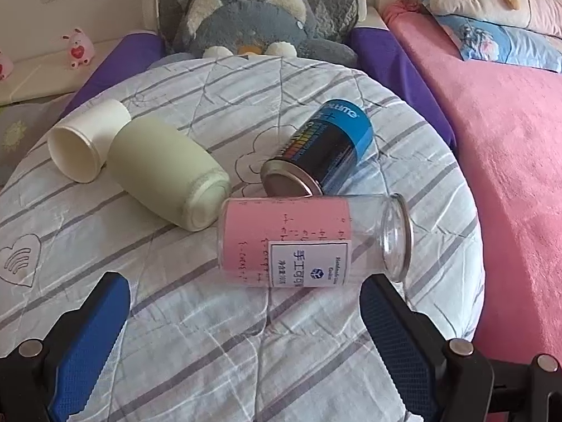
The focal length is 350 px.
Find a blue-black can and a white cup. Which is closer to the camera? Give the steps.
Blue-black can: pixel (322, 154), depth ≈ 28.0 cm
White cup: pixel (80, 141), depth ≈ 34.8 cm
Compare the depths: 28.0 < 34.8
Closer to the camera: blue-black can
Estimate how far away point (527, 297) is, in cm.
37.2
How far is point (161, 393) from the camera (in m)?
0.209
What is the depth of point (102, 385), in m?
0.213
